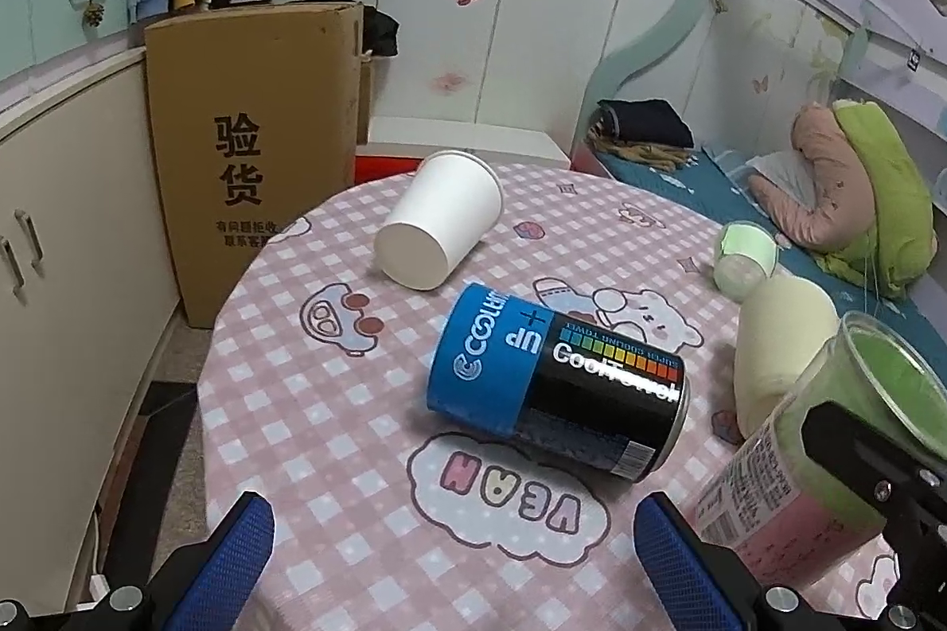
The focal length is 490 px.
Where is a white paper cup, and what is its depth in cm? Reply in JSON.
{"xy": [454, 200], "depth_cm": 30.7}
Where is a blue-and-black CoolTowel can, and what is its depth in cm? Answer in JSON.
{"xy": [516, 368], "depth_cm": 20.0}
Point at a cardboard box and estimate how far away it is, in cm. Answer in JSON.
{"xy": [251, 91], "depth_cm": 81.2}
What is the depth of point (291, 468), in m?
0.212
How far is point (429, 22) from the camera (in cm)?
131.5
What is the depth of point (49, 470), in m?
0.607
